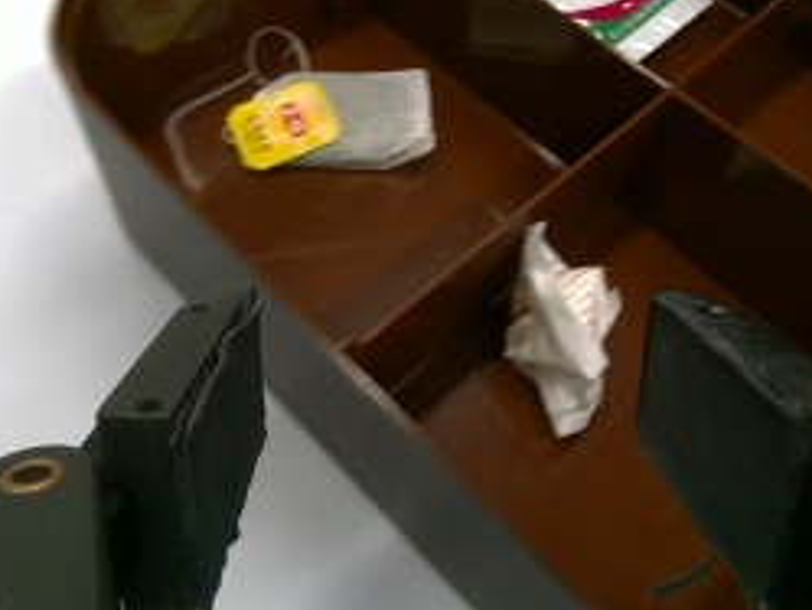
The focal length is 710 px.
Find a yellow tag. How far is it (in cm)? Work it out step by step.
Location: (282, 125)
Endpoints: (235, 144), (328, 105)
Span in the image = sqrt((328 - 235)^2 + (144 - 105)^2) = 101 px
Physical span ≈ 3.3 cm
Depth = focal length * physical span / span in the image = 710 * 3.3 / 101 = 23.2 cm
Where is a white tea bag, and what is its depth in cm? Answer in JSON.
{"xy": [565, 305], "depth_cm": 16.8}
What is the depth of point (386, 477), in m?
0.157
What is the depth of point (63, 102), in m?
0.238
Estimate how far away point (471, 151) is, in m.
0.236
